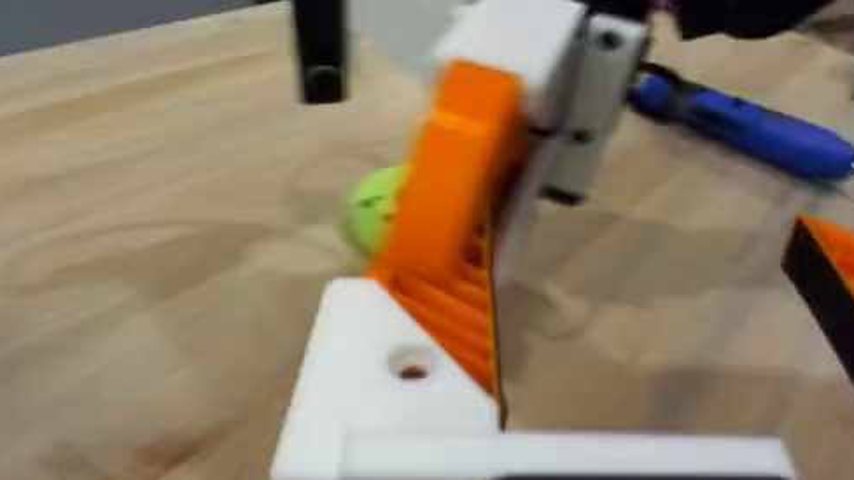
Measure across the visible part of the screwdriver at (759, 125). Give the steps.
Actual size ≈ 4.3 cm
Edge pixels: (749, 154), (766, 108)
Size in pixels = √((766 − 749)² + (154 − 108)²) = 49 px
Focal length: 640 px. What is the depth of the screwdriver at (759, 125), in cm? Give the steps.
Distance = focal length × actual size ÷ size in pixels = 640 × 4.3 ÷ 49 = 56.2 cm
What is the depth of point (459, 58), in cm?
16.7
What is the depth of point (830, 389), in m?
0.38
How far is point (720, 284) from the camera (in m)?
0.44
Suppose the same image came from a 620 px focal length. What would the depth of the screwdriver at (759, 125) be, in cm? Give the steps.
Distance = focal length × actual size ÷ size in pixels = 620 × 4.3 ÷ 49 = 54.4 cm
